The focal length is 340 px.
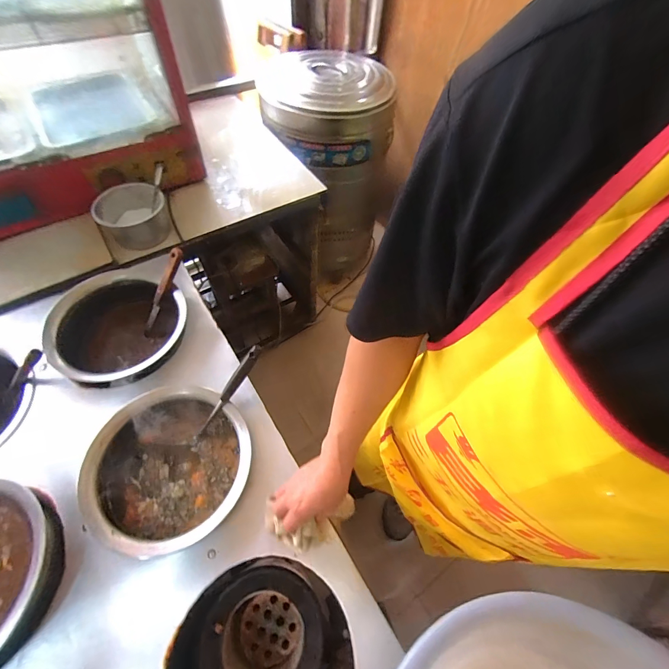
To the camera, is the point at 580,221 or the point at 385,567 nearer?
the point at 580,221

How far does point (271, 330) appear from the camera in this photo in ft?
4.953

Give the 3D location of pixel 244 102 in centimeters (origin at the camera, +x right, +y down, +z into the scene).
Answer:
(-33.5, -86.1, 125.7)

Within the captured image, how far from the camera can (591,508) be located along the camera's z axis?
9.02 inches

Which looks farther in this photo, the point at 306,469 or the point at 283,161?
the point at 283,161

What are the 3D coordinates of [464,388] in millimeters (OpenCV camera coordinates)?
(117, 49, 304)

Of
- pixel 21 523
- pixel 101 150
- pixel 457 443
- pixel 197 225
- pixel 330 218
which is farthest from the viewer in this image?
pixel 330 218

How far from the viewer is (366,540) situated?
116.1 centimetres

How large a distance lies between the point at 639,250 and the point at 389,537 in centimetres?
125.3

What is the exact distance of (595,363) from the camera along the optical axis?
0.617 feet

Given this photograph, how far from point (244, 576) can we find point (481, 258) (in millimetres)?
647

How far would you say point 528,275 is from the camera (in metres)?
0.198

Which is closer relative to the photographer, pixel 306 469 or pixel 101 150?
pixel 306 469

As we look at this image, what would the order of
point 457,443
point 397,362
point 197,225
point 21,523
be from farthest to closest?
point 197,225 > point 21,523 > point 397,362 > point 457,443

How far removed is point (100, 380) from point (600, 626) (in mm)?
768

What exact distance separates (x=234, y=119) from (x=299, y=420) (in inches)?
48.80

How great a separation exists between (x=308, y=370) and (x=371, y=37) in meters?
1.391

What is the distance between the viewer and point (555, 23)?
0.485 feet

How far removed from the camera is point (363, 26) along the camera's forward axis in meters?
1.263

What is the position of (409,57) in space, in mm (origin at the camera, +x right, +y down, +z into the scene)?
(290, -1063, 1299)

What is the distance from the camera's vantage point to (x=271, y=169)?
1.512 metres

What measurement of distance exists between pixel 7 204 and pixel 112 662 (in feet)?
3.069

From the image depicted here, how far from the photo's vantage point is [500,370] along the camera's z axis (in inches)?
9.83
